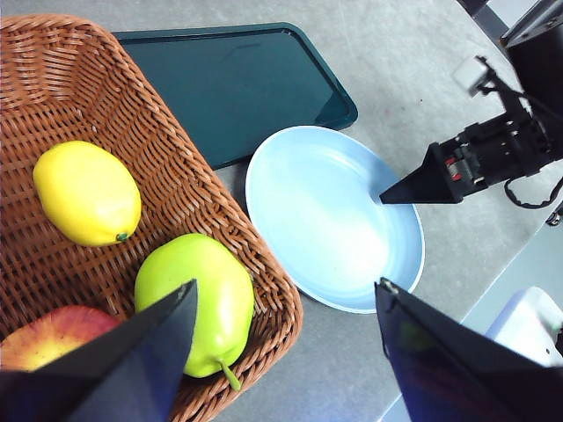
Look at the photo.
**If a loop walks image rows from top to bottom, which of the lemon or the red apple does it hit first?**
the lemon

**To move the lemon toward the middle of the image, do I slide it left or right?**
right

**Is the red apple's pixel x-coordinate greater than half the image width?**
no

